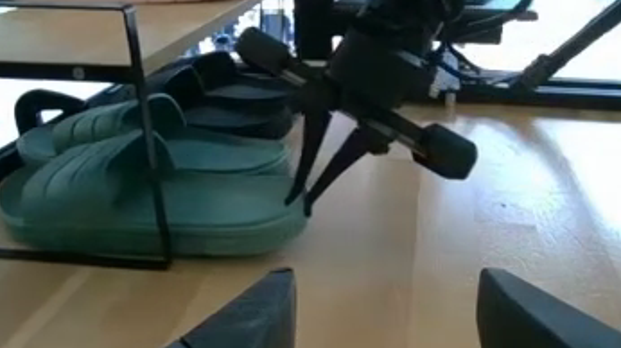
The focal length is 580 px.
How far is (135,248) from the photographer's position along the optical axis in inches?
16.62

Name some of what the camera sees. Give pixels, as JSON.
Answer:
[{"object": "green slides", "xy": [153, 201]}]

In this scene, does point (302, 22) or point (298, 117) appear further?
point (302, 22)

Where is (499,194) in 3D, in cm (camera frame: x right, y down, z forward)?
(16.7, 1.8, 50.3)

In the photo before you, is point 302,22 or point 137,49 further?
point 302,22

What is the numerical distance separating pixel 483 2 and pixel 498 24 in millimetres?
85

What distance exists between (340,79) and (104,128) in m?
0.226

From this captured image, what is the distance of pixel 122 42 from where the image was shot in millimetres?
387

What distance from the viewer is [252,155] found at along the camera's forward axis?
0.526 metres

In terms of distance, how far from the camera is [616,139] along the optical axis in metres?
0.619

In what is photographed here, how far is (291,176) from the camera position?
512 mm

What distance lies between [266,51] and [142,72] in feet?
0.294

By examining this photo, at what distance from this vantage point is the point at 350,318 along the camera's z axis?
0.356 m

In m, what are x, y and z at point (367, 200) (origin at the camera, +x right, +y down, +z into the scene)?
(0.049, 0.023, 0.501)

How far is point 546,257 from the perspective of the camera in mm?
411

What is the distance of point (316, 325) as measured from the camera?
0.350 m

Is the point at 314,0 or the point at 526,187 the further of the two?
the point at 314,0

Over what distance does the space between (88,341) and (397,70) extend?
250 mm
